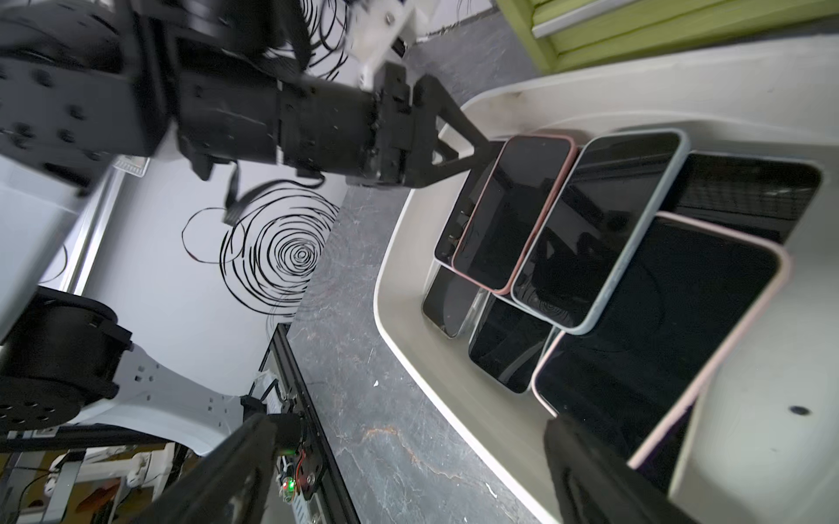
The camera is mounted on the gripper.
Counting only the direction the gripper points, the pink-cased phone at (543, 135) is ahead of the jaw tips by 26.3 cm.
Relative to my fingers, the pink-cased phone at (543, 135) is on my right.
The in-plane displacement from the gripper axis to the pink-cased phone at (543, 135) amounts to 13.3 cm to the right and 6.2 cm up.
